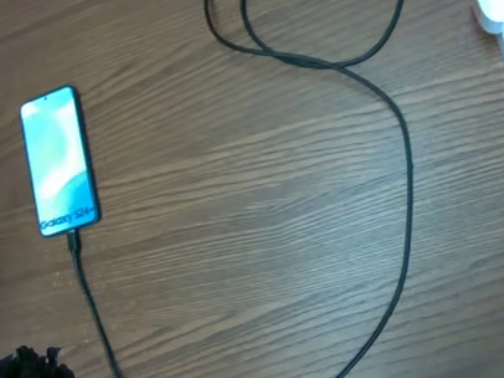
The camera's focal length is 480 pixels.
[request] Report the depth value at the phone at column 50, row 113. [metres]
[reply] 0.529
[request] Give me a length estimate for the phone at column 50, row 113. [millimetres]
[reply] 156
